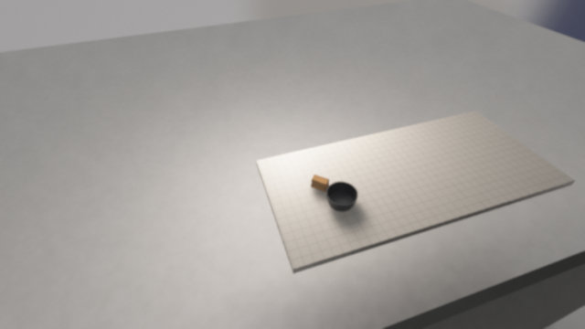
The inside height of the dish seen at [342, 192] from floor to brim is 0.05m.
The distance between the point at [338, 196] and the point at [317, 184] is 0.09m.
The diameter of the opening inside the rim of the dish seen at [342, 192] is 0.11m.
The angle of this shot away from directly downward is 46 deg.
